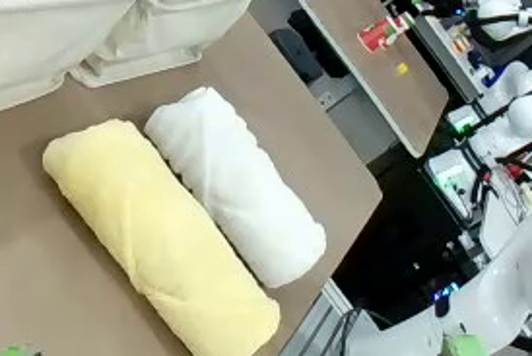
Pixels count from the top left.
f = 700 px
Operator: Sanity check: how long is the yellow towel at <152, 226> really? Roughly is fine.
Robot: around 21 centimeters
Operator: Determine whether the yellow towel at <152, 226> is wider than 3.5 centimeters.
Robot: yes
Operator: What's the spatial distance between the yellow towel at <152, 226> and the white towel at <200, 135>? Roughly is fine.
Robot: around 16 centimeters
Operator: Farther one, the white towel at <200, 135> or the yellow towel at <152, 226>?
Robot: the white towel
